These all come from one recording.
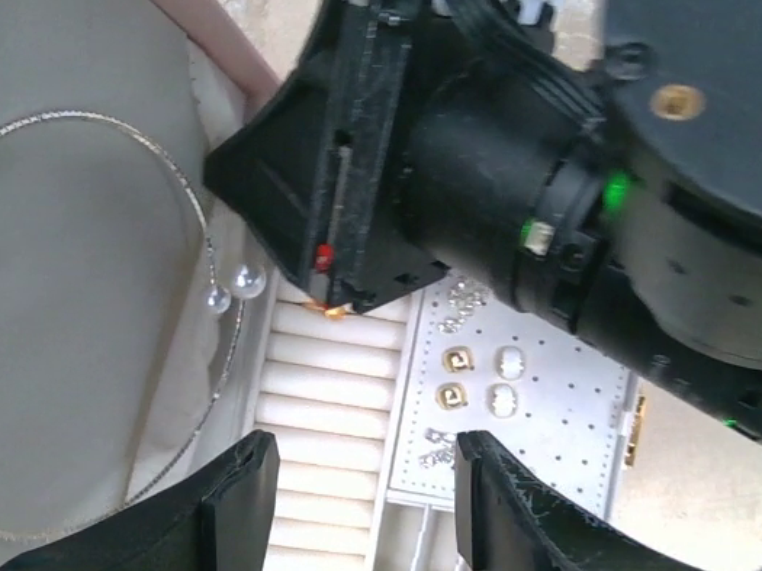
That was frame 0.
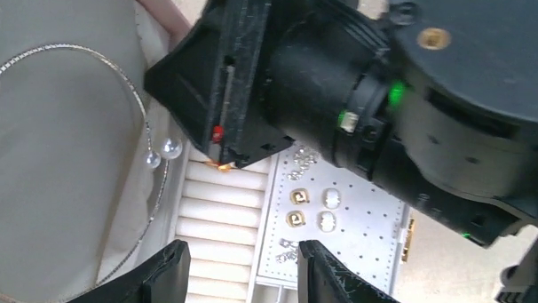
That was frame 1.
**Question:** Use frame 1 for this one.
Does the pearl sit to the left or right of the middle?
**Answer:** left

